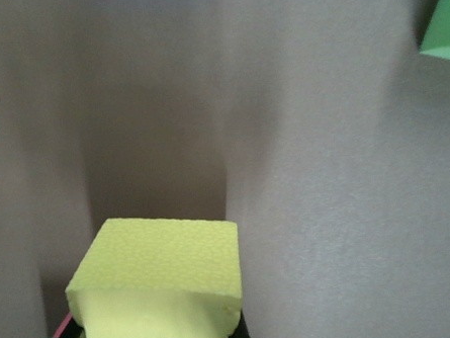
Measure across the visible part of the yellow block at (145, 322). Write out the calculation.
Physical size ≈ 5.4 cm
Endpoints: (78, 322), (237, 322)
Size in the image = 237 - 78 = 159 px
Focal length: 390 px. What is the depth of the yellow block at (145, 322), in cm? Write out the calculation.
Distance from the camera = focal length · physical size / size in the image = 390 · 5.4 / 159 = 13.2 cm
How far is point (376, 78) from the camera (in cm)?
16.7
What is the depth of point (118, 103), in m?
0.19
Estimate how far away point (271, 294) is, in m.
0.21
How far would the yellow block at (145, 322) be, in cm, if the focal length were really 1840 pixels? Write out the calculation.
Distance from the camera = focal length · physical size / size in the image = 1840 · 5.4 / 159 = 62.5 cm
